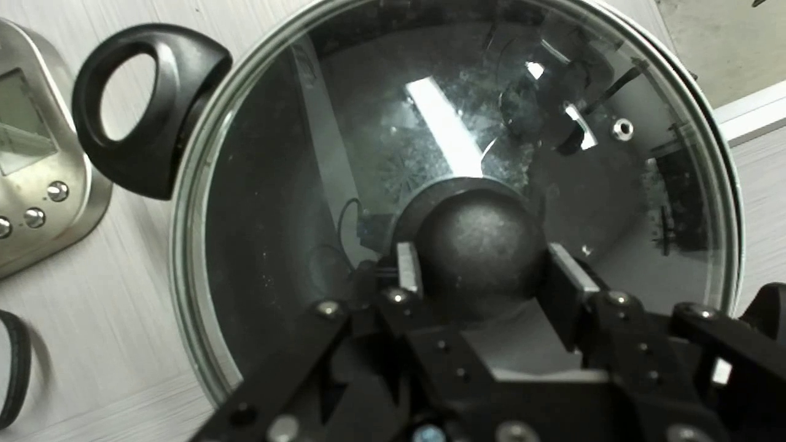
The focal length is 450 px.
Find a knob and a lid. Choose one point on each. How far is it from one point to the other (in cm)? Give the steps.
Knob: at (482, 228), depth ≈ 15.3 cm
Lid: at (454, 142), depth ≈ 20.5 cm
Difference across the image ≈ 3.9 cm
Depth difference = 20.5 - 15.3 = 5.2 cm
Total distance = √(difference across the image² + depth difference²) = √(3.9² + 5.2²) = 6.5 cm
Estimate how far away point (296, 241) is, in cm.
21.1
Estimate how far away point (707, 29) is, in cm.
119.0
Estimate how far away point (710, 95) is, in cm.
119.5
